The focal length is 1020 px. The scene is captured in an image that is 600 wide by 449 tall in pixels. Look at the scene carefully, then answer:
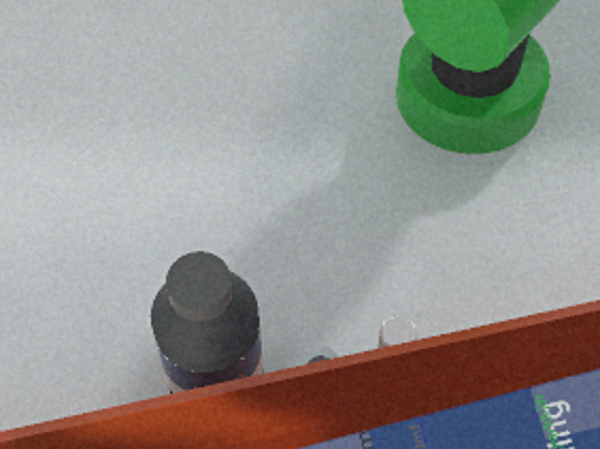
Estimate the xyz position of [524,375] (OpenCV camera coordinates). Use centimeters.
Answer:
(11.9, 8.0, 55.3)

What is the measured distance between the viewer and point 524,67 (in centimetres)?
63.3

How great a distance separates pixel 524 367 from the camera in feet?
1.779

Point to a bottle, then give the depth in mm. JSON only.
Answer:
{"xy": [205, 324], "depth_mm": 473}

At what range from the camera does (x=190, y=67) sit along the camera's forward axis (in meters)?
0.681

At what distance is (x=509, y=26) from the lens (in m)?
0.537

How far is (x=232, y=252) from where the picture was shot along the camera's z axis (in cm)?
60.5

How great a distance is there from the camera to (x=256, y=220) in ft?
2.023

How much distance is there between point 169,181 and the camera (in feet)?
2.072

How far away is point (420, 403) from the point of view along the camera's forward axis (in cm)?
55.1
